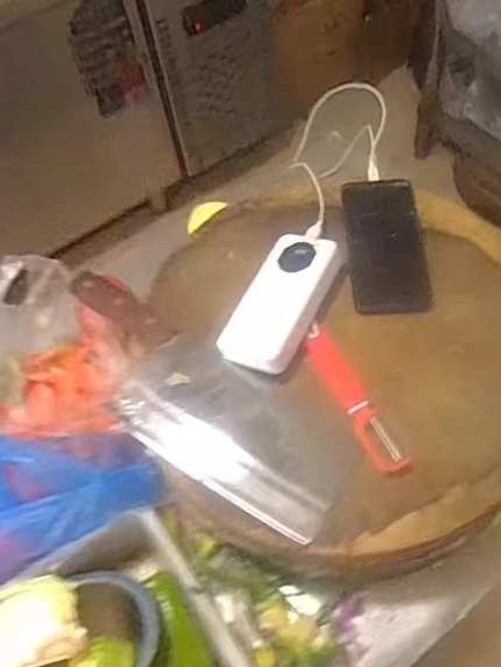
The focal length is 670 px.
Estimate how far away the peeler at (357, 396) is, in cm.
62.0
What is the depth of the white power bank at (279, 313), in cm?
66.0
